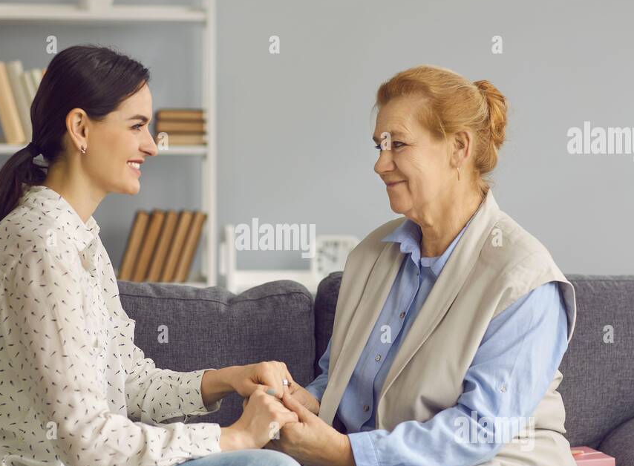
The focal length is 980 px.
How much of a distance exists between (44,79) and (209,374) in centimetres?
60

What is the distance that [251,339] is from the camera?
6.67 ft

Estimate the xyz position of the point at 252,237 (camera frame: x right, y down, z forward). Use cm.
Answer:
(-26, 2, 387)

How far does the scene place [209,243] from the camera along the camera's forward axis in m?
3.63

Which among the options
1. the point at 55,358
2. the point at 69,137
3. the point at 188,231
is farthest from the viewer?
the point at 188,231

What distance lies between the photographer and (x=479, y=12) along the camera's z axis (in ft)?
12.9

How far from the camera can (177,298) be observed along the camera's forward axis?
2.06 m

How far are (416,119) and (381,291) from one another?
33 cm

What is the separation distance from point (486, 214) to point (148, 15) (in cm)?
214

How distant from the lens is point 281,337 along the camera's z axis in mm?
2042

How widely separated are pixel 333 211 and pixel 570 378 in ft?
6.29

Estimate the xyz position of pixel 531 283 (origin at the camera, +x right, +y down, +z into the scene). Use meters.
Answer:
(0.36, 0.09, 1.68)

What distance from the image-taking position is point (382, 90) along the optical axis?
1905mm

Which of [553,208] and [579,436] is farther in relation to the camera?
[553,208]

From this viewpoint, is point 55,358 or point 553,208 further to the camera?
point 553,208

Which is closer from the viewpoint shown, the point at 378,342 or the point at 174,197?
the point at 378,342

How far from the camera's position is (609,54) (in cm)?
396

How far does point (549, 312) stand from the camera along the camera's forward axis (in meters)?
1.69

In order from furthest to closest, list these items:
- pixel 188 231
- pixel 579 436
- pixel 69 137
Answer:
pixel 188 231, pixel 579 436, pixel 69 137

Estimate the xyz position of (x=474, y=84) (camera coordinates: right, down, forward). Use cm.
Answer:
(29, -28, 187)

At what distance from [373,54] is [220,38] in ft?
1.97

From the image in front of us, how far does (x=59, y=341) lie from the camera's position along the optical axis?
137 centimetres

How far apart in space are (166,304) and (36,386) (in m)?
0.66
